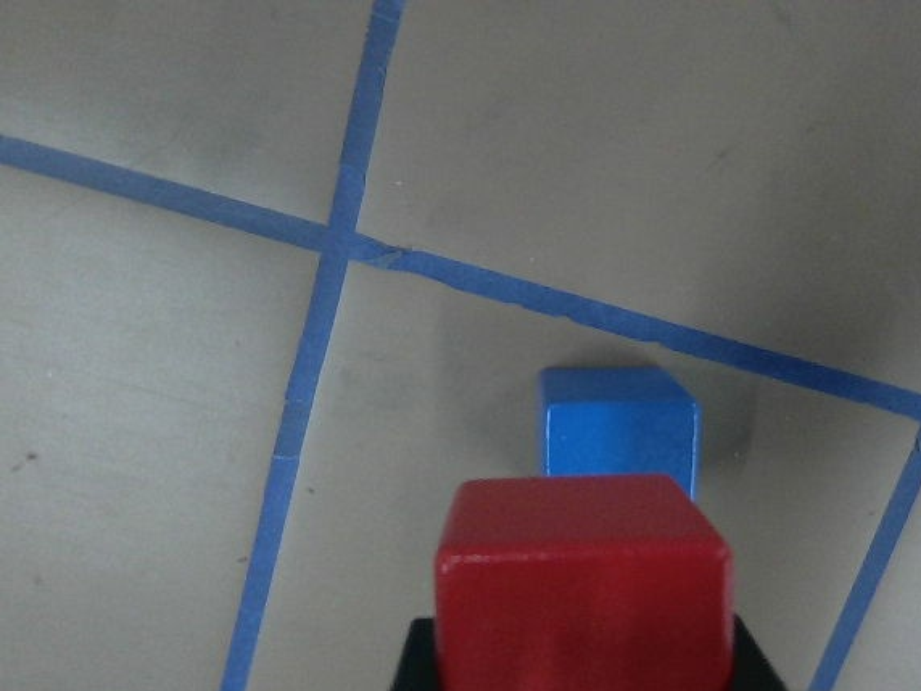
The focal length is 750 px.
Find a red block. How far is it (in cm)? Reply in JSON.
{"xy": [585, 619], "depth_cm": 12.4}
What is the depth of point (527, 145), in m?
0.262
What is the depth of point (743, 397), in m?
0.286
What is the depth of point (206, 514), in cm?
29.1
